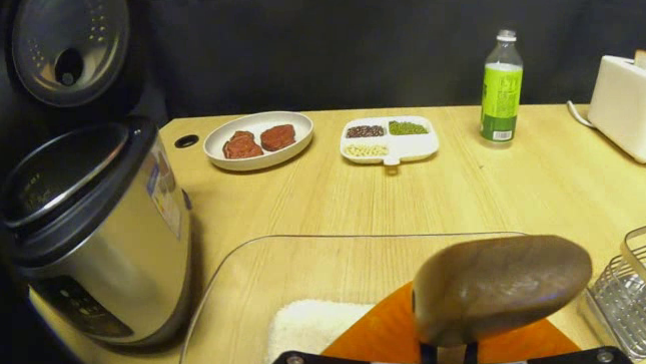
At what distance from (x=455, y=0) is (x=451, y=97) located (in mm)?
267

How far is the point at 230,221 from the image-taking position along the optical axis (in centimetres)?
42.0

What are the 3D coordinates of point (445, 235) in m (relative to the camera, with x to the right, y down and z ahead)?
(0.128, 0.068, 0.327)

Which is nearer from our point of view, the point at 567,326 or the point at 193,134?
the point at 567,326

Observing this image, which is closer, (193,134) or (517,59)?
(517,59)

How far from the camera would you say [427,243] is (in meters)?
0.323

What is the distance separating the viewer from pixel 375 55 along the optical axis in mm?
666

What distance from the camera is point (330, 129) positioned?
0.628 m

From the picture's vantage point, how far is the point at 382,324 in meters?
0.108

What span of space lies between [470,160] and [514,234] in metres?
0.181

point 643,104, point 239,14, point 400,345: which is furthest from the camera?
point 239,14

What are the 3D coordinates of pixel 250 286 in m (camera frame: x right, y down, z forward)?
(-0.083, 0.120, 0.315)

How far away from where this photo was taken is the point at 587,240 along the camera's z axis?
25.4 centimetres

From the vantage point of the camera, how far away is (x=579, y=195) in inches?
12.52

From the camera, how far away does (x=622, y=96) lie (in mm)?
345

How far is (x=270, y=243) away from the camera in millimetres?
370

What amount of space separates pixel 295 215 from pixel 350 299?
6.25 inches

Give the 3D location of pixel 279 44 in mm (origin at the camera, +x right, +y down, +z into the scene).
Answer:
(-123, -346, 691)

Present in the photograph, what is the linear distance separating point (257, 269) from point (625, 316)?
1.117 feet

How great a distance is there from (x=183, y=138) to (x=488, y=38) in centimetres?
75.5

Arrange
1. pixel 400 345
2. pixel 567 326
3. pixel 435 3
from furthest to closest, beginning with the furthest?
pixel 435 3 > pixel 567 326 > pixel 400 345

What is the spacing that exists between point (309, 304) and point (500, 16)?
2.381ft

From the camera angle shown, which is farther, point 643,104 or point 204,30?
point 204,30
